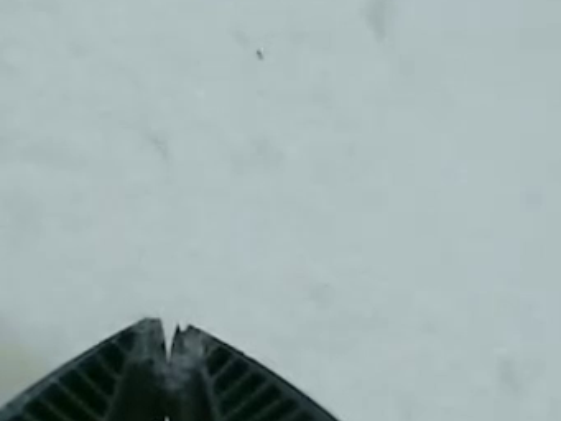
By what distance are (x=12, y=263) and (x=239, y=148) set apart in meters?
0.077

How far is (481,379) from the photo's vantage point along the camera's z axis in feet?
0.777

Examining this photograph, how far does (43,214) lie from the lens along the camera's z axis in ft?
0.683

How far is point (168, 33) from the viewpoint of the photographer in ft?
0.767

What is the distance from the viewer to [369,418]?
8.76 inches

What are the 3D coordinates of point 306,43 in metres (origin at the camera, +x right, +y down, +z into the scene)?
(0.008, -0.054, 0.247)

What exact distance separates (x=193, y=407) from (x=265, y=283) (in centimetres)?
10.4

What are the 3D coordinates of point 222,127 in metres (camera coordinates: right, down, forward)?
(-0.018, -0.026, 0.231)

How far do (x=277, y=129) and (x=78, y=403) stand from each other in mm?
142

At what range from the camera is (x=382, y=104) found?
0.819 ft

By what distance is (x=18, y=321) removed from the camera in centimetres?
19.9

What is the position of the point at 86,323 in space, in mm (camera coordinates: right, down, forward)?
(-54, 32, 204)

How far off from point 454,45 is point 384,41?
0.084ft

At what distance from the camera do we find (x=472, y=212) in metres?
0.250

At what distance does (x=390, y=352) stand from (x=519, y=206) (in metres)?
0.068

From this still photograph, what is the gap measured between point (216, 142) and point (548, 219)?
0.371 ft

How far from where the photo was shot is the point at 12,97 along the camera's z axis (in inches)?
8.42

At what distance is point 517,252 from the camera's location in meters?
0.251
